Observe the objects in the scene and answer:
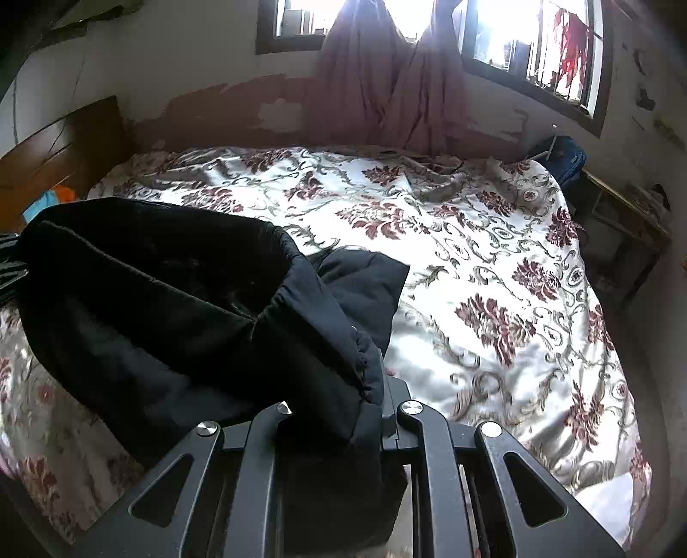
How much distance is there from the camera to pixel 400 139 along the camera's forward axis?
99.7 cm

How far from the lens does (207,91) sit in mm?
862

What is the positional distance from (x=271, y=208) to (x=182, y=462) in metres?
0.617

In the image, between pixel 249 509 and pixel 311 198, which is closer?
pixel 249 509

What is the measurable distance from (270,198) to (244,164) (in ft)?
1.034

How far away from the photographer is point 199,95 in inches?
34.15

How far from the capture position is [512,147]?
0.989m

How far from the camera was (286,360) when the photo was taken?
79mm

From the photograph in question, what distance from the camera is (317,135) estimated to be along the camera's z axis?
1031 millimetres

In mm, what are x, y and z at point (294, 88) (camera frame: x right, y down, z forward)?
(-228, -881, 886)

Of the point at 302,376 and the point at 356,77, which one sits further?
the point at 356,77

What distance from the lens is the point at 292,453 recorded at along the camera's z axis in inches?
2.86

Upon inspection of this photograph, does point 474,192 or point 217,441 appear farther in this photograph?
point 474,192

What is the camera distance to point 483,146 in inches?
39.55

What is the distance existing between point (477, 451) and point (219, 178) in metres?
0.986

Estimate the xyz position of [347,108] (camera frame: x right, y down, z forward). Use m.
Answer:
(0.000, -0.771, 0.927)

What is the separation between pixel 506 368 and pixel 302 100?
1.196 meters
